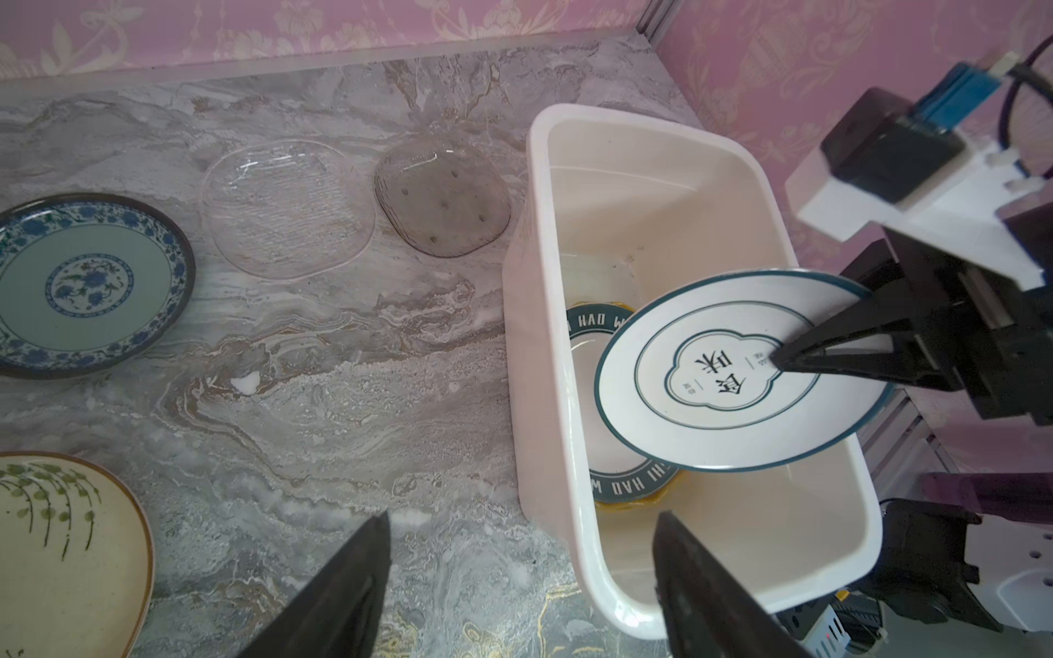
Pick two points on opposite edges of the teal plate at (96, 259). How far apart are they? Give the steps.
Actual size ≈ 14.6 cm
Edges: (97, 193), (97, 370)
Size in pixels = 370 - 193 = 177 px
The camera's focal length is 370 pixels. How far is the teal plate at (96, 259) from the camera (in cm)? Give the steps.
Depth = focal length · actual size / size in pixels = 370 · 14.6 / 177 = 30.5 cm
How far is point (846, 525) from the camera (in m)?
0.256
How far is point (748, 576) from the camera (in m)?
0.228
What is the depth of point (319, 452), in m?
0.318
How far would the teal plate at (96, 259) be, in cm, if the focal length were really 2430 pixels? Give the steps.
Depth = focal length · actual size / size in pixels = 2430 · 14.6 / 177 = 200.4 cm
